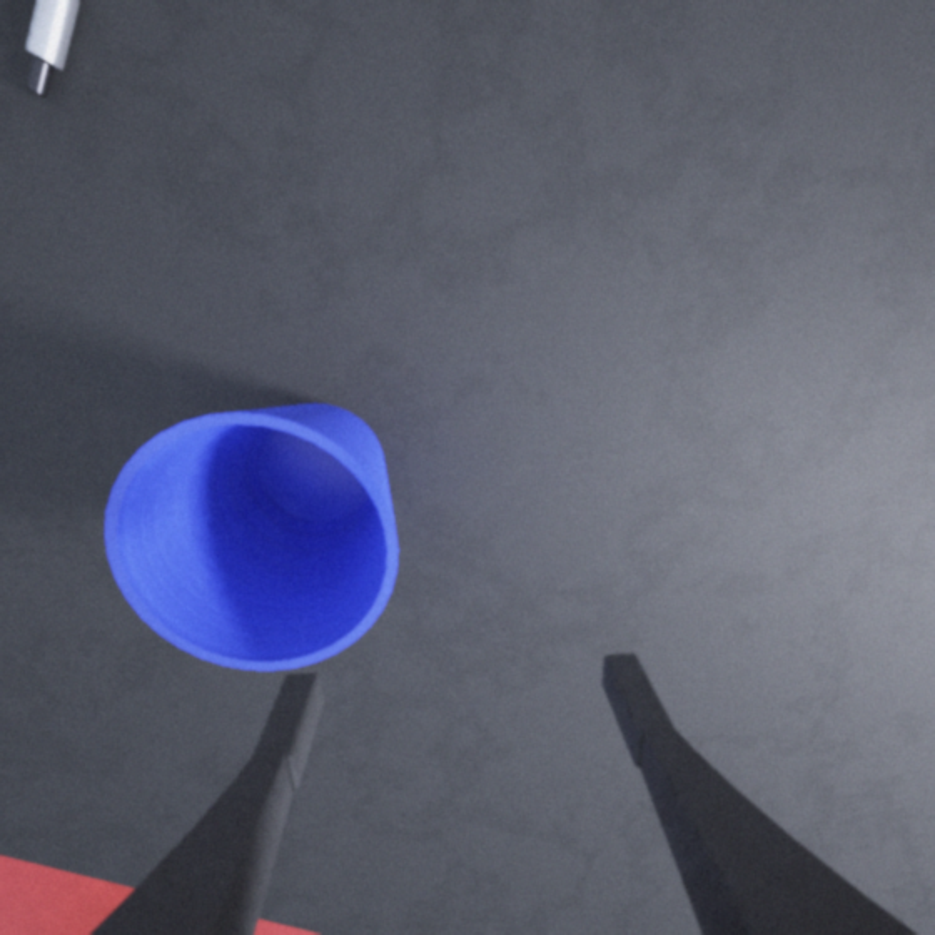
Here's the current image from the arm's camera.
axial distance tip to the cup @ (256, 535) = 3.7 inches
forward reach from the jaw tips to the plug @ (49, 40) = 4.7 inches
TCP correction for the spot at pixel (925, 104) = 7.2 inches right, 5.7 inches up
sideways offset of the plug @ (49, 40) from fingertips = 5.1 inches left
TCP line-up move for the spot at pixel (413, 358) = 0.6 inches left, 2.0 inches up
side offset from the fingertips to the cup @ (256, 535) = 3.1 inches left
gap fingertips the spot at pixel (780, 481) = 7.9 inches
